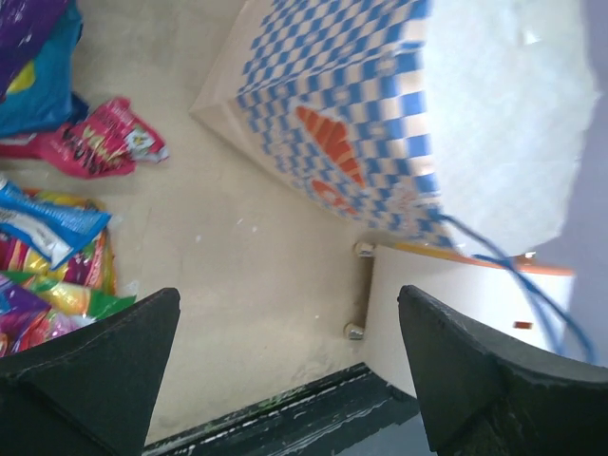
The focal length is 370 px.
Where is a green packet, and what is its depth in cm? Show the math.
Location: (68, 298)
Opposite edges: (62, 311), (68, 283)
Apparent size = √((68 - 62)² + (311 - 283)²) = 29 px
Actual size ≈ 2.3 cm
Distance = focal length · actual size / apparent size = 370 · 2.3 / 29 = 29.3 cm
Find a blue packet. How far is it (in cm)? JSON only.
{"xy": [55, 230], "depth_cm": 28.7}
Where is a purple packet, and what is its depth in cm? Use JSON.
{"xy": [28, 21], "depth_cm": 24.2}
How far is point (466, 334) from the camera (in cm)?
9.1
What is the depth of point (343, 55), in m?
0.22
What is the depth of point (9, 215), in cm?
27.1
